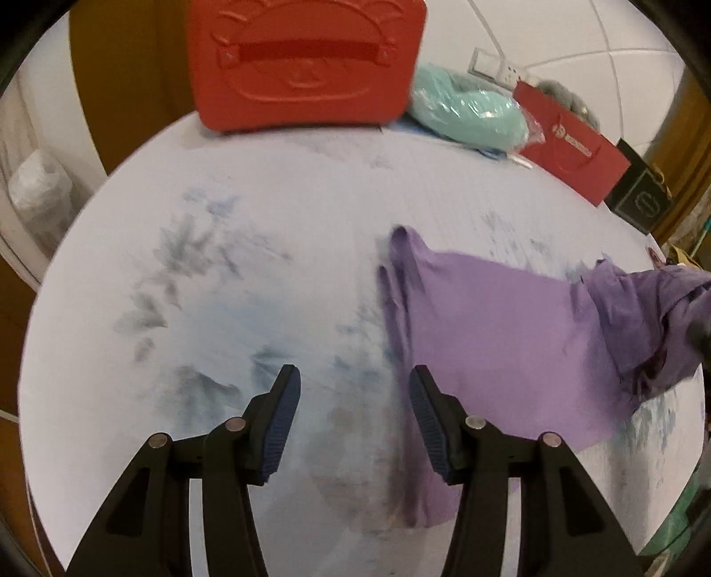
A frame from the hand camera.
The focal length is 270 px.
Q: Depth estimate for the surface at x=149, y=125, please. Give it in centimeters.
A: about 43.9 centimetres
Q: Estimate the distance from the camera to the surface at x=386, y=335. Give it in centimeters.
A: about 19.1 centimetres
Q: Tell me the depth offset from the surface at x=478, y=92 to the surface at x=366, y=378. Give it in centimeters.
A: about -12.3 centimetres
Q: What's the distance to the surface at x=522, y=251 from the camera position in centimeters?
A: about 26.0 centimetres
